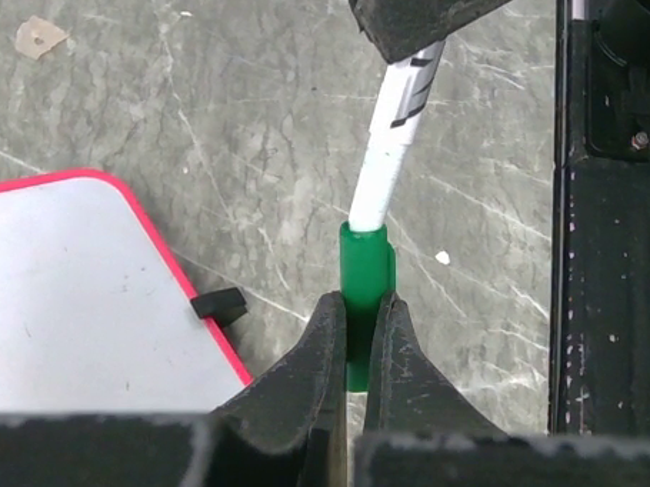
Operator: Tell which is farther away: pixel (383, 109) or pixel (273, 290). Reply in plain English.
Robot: It would be pixel (273, 290).
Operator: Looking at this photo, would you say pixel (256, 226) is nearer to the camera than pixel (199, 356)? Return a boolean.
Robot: false
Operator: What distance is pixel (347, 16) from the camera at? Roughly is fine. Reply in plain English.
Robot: The camera is 465 mm from pixel (347, 16).
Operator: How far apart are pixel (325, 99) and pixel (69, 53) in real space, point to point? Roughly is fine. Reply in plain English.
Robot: About 186 mm, straight-line.
